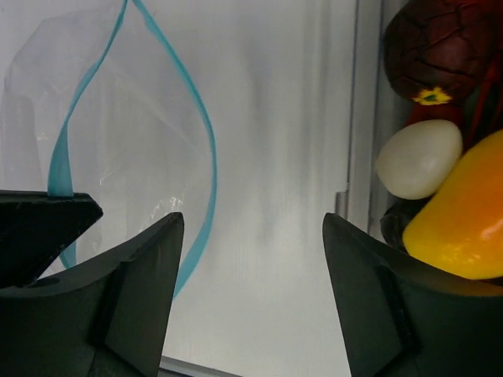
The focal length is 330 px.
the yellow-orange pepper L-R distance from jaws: 12.4 centimetres right.
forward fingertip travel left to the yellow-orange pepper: 2.0 centimetres.
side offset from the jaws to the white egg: 10.7 centimetres right.
